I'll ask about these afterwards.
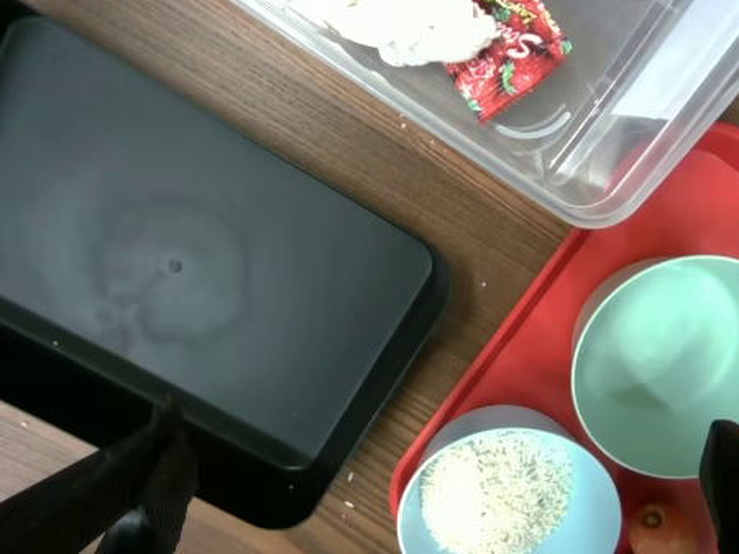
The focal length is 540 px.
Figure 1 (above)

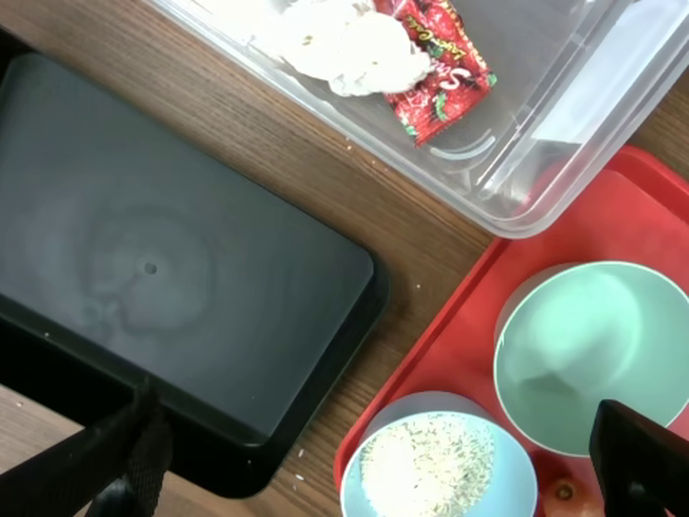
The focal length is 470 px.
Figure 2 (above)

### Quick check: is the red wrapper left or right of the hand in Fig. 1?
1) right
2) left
1

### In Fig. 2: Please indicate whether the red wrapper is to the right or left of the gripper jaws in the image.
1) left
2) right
2

